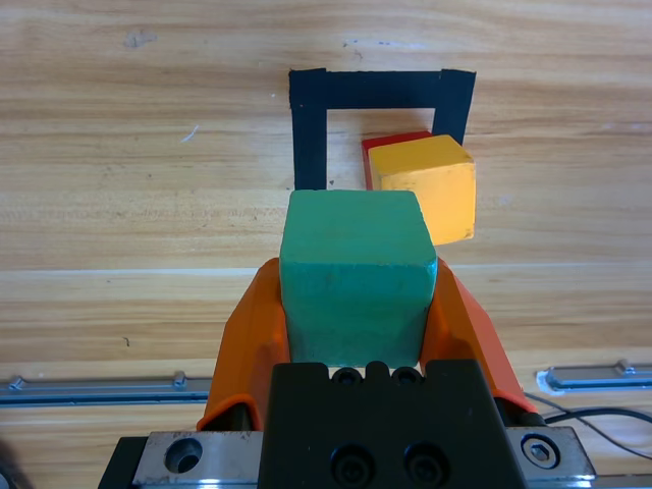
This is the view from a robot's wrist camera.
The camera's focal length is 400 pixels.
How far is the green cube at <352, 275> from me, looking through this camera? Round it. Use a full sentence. From the viewpoint of this photo, the green cube at <352, 275> is 4 in away.
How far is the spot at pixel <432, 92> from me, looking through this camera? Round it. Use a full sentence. From the viewpoint of this photo, the spot at pixel <432, 92> is 9 in away.
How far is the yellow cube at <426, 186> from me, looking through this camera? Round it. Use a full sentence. From the viewpoint of this photo, the yellow cube at <426, 186> is 7 in away.
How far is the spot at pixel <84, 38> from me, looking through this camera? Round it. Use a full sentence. From the viewpoint of this photo, the spot at pixel <84, 38> is 8 in away.
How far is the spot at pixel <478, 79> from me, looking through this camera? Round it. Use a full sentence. From the viewpoint of this photo, the spot at pixel <478, 79> is 9 in away.
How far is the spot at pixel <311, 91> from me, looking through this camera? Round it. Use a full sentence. From the viewpoint of this photo, the spot at pixel <311, 91> is 9 in away.
